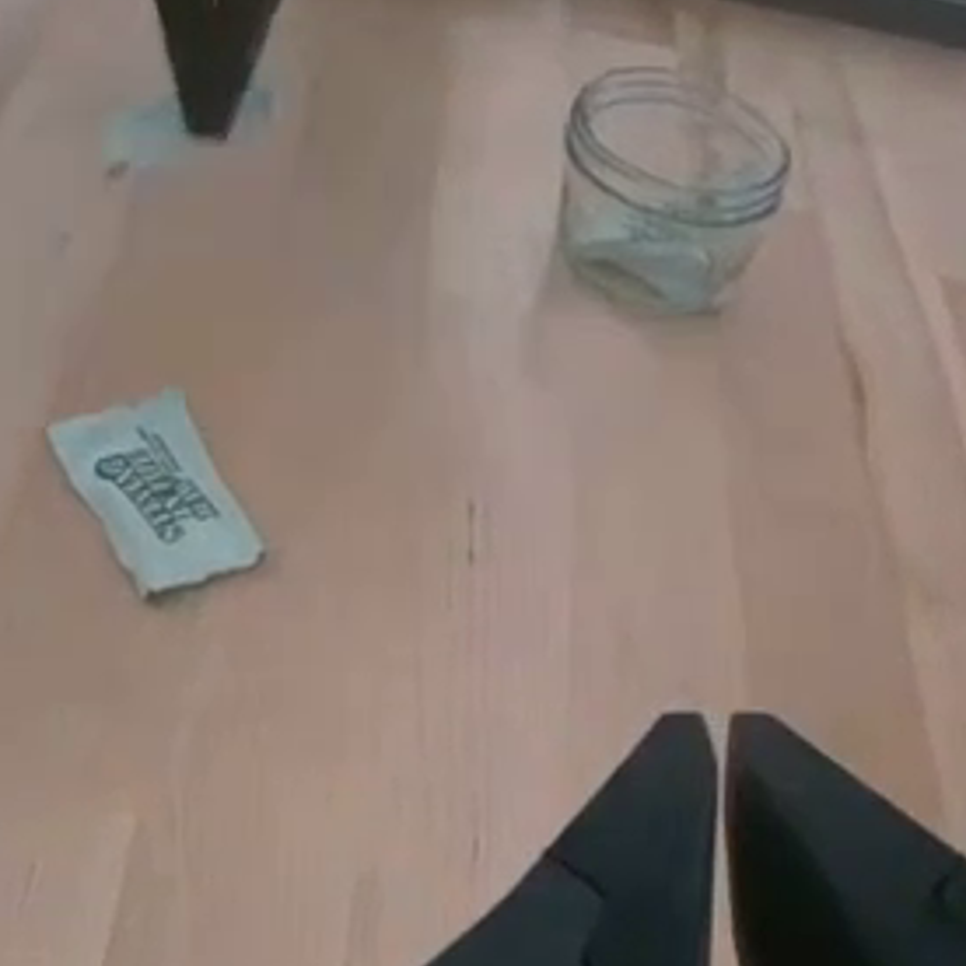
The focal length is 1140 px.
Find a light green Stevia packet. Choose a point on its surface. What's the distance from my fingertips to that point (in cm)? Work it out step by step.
Where the fingertips would meet: pixel (714, 803), depth ≈ 10.9 cm
Light green Stevia packet: pixel (134, 456), depth ≈ 29.4 cm
Ahead = object depth - fingertip depth = 29.4 - 10.9 = 18.5 cm
Right of the fingertips ≈ -13.2 cm
Down from the fingertips ≈ -5.8 cm
Distance = √(ahead² + right² + down²) = √(18.5² + (-13.2)² + (-5.8)²) = 23.5 cm
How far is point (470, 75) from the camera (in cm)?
43.9
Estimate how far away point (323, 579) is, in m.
0.285
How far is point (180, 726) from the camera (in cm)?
25.3
